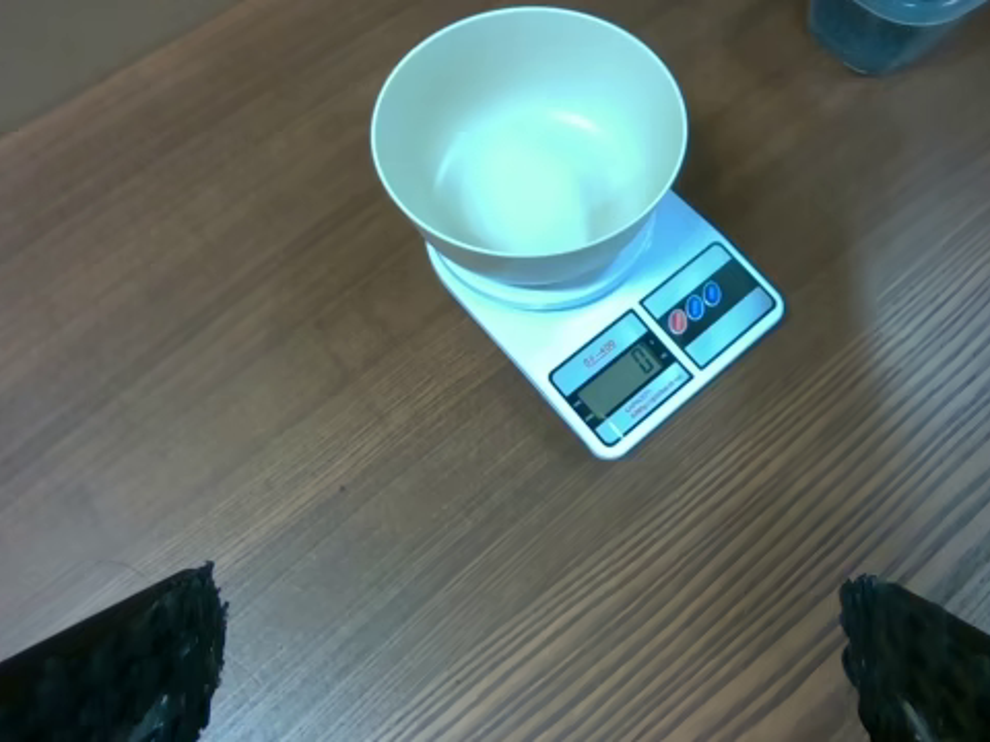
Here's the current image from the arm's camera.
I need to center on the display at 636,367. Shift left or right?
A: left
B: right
B
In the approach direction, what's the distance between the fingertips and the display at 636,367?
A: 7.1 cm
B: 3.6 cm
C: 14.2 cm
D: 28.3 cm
D
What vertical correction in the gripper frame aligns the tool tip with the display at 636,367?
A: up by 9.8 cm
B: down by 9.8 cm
B
